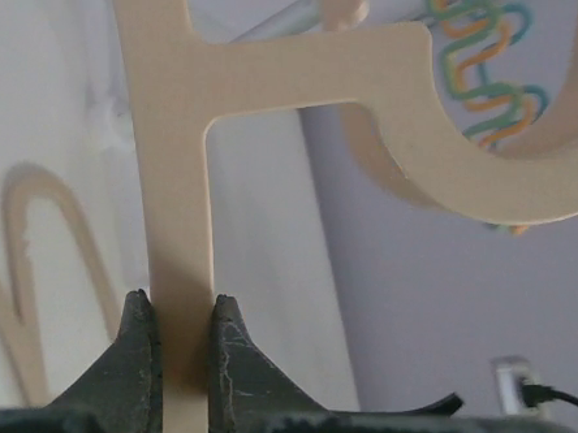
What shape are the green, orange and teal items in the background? Wavy, looping lines
Which is farther away in this picture, the point located at 178,186 or the surface at 20,161? Answer in a sentence. I think the surface at 20,161.
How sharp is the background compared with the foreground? The background is noticeably blurrier than the foreground.
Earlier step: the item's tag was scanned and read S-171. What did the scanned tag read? S-171
depth from camera for the surface at 175,150
Tell me briefly. Roughly 12.1 cm.
Now find how far the surface at 410,406 is from the point located at 178,186. Tell me briefly. About 83.8 cm, straight-line.
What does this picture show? A dark two-fingered gripper holds a beige, hook-ended piece, with a pale surface, a plain wall and some colourful wavy shapes blurred behind it.
